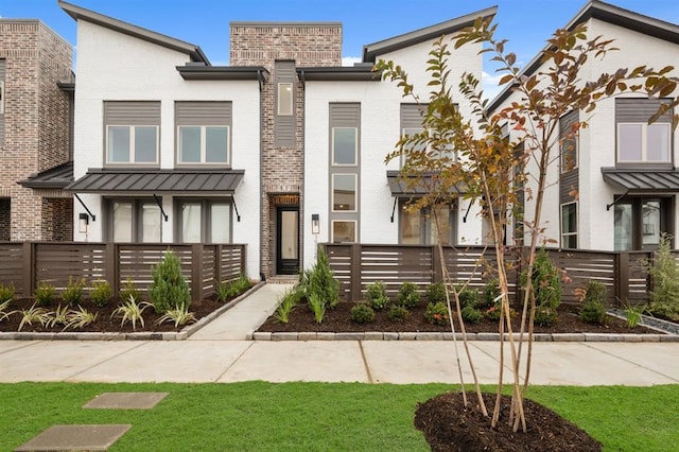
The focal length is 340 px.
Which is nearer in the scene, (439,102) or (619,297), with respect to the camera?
(439,102)

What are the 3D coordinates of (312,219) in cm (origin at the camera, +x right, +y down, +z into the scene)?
(-87, -22, 1102)

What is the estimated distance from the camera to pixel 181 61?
36.6 feet

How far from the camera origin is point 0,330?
584 centimetres

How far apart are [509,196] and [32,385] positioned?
202 inches

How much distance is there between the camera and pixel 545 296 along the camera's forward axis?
6.32m

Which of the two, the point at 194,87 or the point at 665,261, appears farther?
the point at 194,87

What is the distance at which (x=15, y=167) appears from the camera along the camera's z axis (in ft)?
36.4

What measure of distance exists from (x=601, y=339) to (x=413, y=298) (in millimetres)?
3069

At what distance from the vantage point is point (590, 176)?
10.4m

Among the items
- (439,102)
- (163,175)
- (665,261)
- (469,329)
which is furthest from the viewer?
(163,175)

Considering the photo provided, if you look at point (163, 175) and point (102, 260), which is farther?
point (163, 175)

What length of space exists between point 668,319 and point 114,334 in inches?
404

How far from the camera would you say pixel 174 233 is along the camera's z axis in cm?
1110

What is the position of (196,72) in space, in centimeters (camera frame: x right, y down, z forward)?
(-449, -483, 1084)

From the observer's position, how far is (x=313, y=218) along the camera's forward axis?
11.0 metres

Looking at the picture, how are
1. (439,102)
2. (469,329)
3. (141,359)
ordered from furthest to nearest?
1. (469,329)
2. (141,359)
3. (439,102)

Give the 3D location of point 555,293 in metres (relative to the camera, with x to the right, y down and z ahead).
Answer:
(3.98, 1.24, 6.36)

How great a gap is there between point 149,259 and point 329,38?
29.6ft

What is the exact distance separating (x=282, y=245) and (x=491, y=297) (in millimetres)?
7547

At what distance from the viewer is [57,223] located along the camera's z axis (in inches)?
459

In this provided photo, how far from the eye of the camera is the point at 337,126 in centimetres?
1129

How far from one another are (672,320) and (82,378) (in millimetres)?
9821
